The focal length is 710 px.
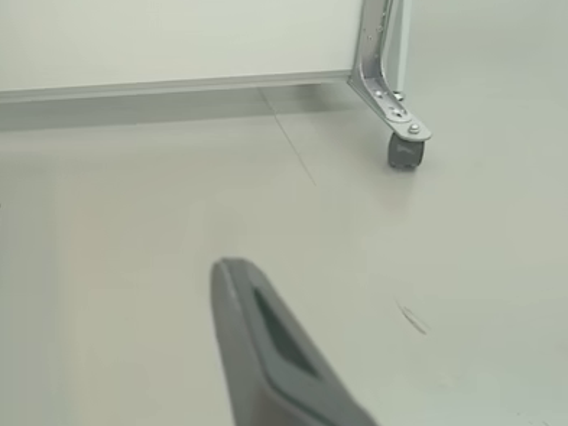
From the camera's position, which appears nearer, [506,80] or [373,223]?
[373,223]

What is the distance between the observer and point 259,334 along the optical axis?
9.0cm

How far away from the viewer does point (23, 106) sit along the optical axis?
110.0 centimetres

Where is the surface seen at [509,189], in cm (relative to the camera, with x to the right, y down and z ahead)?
(26.9, -2.9, 103.3)

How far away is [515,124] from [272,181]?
0.395 metres

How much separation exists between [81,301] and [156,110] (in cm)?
45.4

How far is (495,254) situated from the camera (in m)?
0.918

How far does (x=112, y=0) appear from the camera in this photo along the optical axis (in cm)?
93.9

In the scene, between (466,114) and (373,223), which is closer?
(373,223)

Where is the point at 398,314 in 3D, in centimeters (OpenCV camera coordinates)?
(11.0, 10.5, 81.1)

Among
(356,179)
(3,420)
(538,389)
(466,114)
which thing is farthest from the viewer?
(466,114)

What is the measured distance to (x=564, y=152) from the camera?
44.44 inches

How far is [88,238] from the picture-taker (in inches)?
32.97

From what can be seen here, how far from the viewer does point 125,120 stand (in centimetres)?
108.6

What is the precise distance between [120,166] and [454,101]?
1.793 ft

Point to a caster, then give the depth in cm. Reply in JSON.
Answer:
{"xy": [401, 149], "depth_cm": 104.2}

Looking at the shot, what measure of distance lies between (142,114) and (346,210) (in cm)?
35.5

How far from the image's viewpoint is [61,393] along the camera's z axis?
0.639 m
